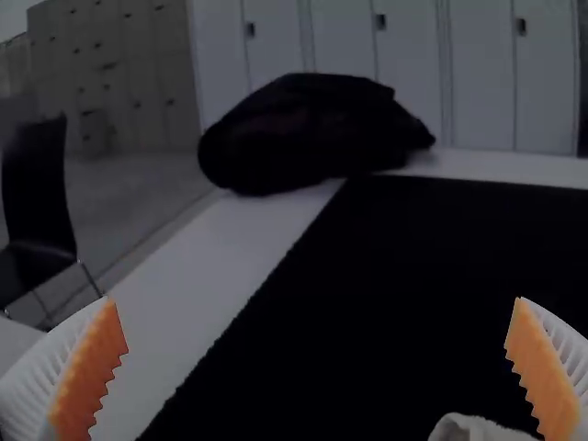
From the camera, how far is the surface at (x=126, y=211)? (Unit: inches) About 124 inches.
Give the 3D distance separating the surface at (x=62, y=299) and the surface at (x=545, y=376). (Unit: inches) About 91 inches.
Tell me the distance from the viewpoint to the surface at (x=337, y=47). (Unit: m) Its depth is about 3.48 metres.
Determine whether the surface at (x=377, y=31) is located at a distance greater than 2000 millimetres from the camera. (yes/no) yes
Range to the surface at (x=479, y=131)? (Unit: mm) Maybe 3437 millimetres.
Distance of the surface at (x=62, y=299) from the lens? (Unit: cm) About 202 centimetres.
